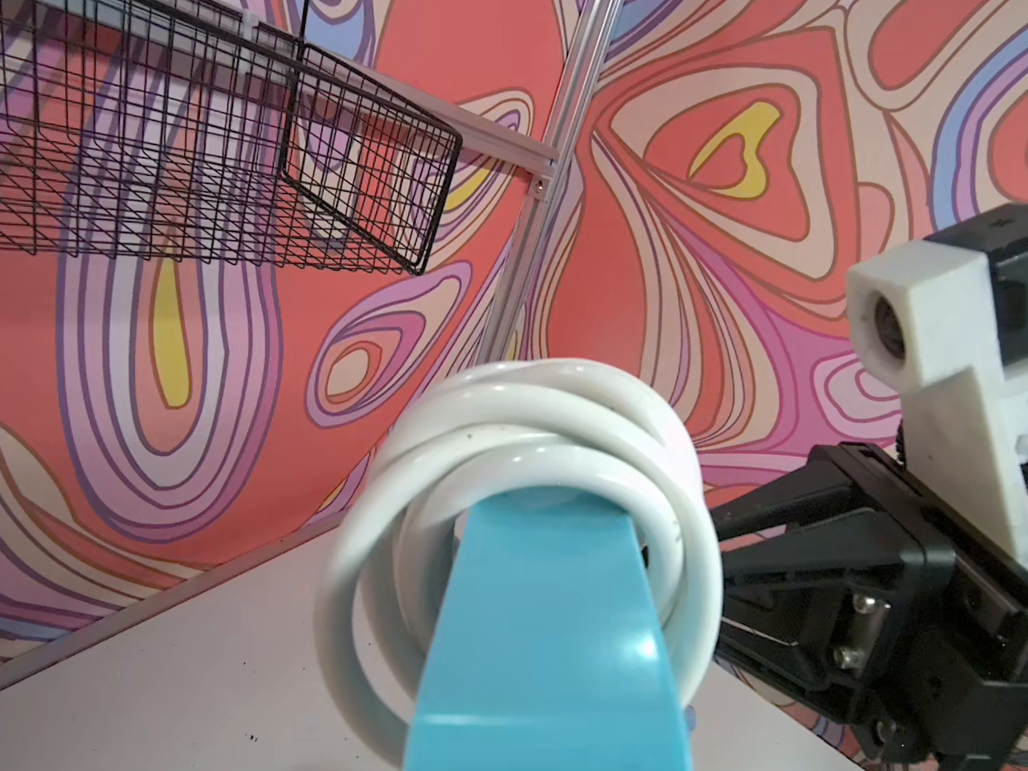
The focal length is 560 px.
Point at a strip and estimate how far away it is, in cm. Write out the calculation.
Position in the image: (548, 749)
Opposite edges: (409, 728), (679, 701)
Apparent size = √((679 − 409)² + (728 − 701)²) = 271 px
Actual size ≈ 3.0 cm
Depth = focal length × actual size ÷ apparent size = 560 × 3.0 ÷ 271 = 6.2 cm
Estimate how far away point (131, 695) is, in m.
0.45
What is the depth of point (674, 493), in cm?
10.5
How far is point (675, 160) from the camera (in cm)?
67.7
